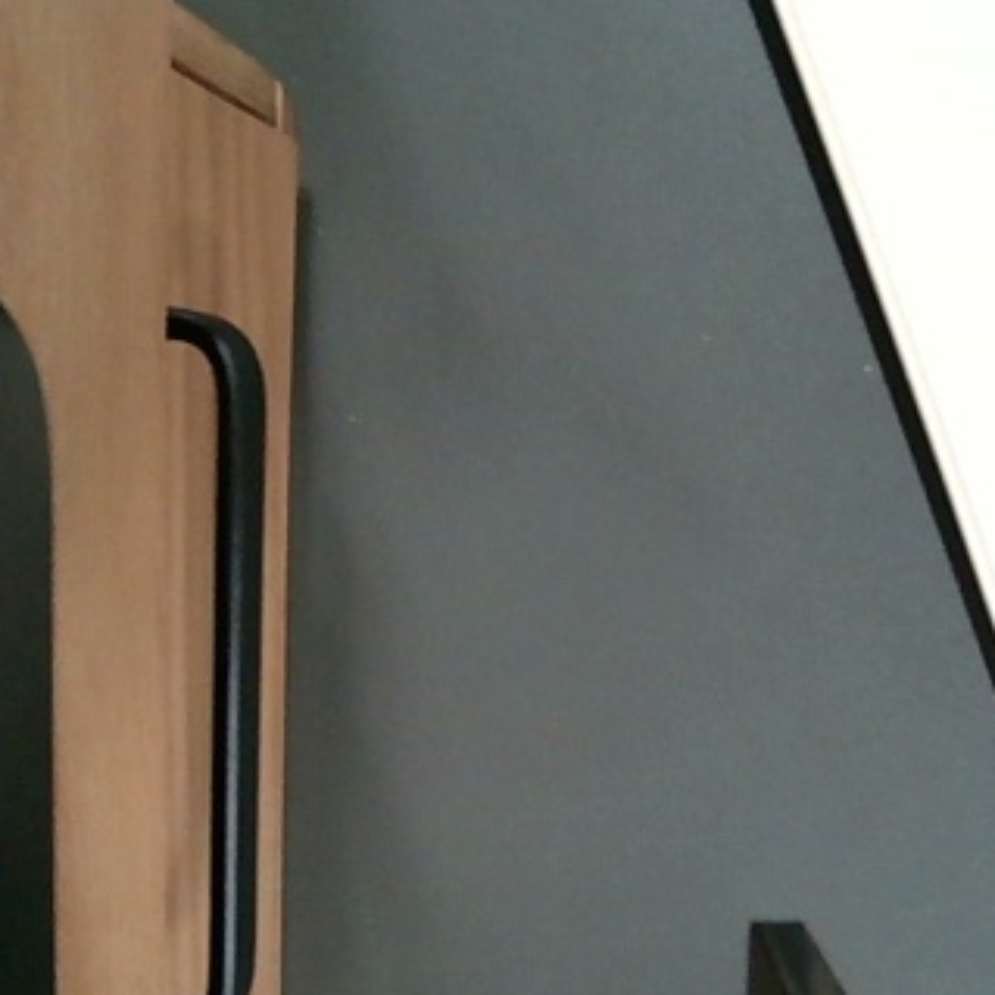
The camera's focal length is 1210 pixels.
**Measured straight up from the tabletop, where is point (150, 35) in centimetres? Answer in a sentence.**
Its height is 15.1 cm.

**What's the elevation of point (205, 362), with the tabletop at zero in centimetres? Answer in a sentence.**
It's 11.3 cm up.

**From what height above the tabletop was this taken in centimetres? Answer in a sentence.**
The camera is at 37.2 cm.

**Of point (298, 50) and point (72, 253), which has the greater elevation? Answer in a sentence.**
It's point (72, 253).

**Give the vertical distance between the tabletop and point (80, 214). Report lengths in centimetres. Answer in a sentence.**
It's 18.4 cm up.

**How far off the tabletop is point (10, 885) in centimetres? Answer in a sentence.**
Its height is 27.4 cm.

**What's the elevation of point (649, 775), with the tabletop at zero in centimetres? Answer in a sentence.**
Its height is 0.0 cm.

